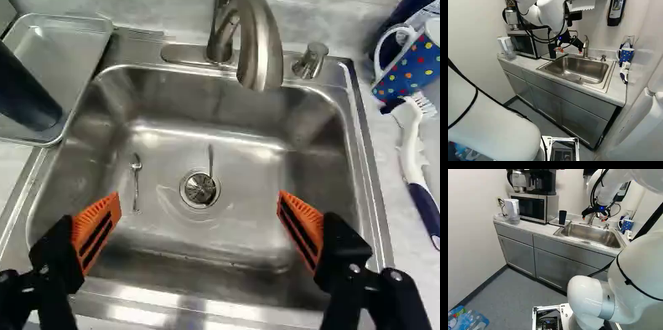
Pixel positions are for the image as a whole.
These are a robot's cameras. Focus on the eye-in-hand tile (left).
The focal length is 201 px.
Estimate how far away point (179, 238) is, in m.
0.516
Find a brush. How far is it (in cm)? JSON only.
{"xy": [415, 167], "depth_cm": 34.8}
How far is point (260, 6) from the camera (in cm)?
21.1
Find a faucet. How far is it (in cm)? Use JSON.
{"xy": [258, 41], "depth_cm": 20.7}
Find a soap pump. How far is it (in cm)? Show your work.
Position in the image: (310, 61)
Edge pixels: (303, 55), (320, 68)
Size in pixels = √((320 − 303)² + (68 − 55)²) = 21 px
Actual size ≈ 4.5 cm
Distance from the camera = focal length × actual size ÷ size in pixels = 201 × 4.5 ÷ 21 = 43.1 cm
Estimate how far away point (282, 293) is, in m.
0.385
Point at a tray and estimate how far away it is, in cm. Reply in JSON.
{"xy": [72, 37], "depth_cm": 48.1}
